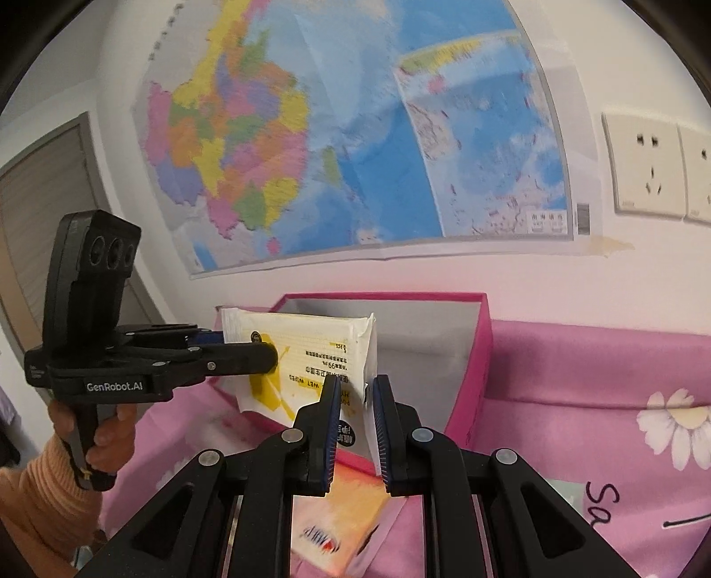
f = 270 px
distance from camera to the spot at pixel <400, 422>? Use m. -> 0.087 metres
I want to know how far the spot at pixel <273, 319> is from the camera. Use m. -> 0.151 metres
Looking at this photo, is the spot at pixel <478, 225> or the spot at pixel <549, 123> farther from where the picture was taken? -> the spot at pixel <478, 225>
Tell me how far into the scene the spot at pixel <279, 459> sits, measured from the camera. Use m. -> 0.065 metres
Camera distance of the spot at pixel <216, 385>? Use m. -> 0.291 metres
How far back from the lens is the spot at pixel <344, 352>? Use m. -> 0.125 metres
